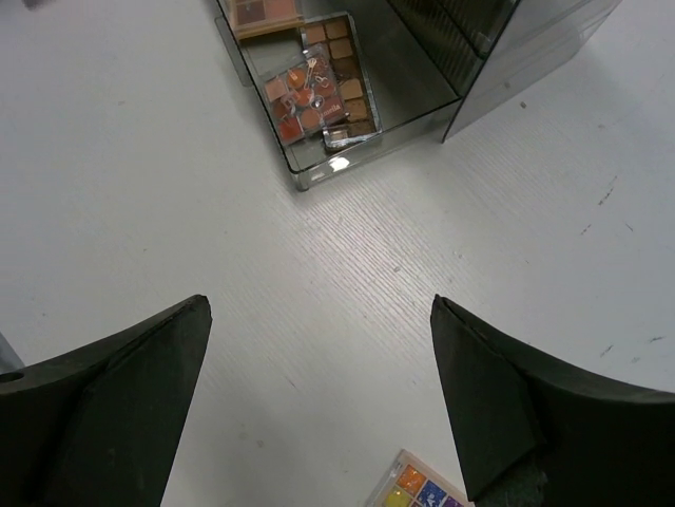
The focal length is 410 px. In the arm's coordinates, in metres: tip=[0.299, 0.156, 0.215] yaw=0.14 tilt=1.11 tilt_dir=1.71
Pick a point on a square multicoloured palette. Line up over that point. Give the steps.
Square multicoloured palette: pixel (411, 485)
Where the gripper would land: (327, 333)
Offset right in the picture ≈ 0.067 m
Offset up in the picture ≈ -0.117 m
Picture right, in the arm's axes = (cos(yaw), sin(yaw)) = (cos(0.14), sin(0.14)) = (0.990, 0.140)
Picture up, in the arm's axes = (-sin(yaw), cos(yaw)) = (-0.140, 0.990)
Move = offset right × picture right + offset up × picture up = 0.067 × (0.990, 0.140) + (-0.117) × (-0.140, 0.990) = (0.083, -0.106) m
Target = tip + move = (0.299, 0.156) + (0.083, -0.106) = (0.382, 0.050) m
Distance to move = √(0.083² + (-0.106)²) = 0.135 m
Lined up already (within 0.02 m)? 0.135 ≥ 0.02, so no
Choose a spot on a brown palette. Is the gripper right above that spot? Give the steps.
Brown palette: pixel (254, 18)
Where the gripper would land: (327, 333)
Offset right in the picture ≈ -0.072 m
Offset up in the picture ≈ 0.280 m
Picture right, in the arm's axes = (cos(yaw), sin(yaw)) = (cos(0.14), sin(0.14)) = (0.990, 0.140)
Picture up, in the arm's axes = (-sin(yaw), cos(yaw)) = (-0.140, 0.990)
Move = offset right × picture right + offset up × picture up = -0.072 × (0.990, 0.140) + 0.280 × (-0.140, 0.990) = (-0.110, 0.267) m
Target = tip + move = (0.299, 0.156) + (-0.110, 0.267) = (0.189, 0.423) m
Distance to move = √((-0.110)² + 0.267²) = 0.289 m
Lined up (within 0.02 m)? 0.289 ≥ 0.02, so no
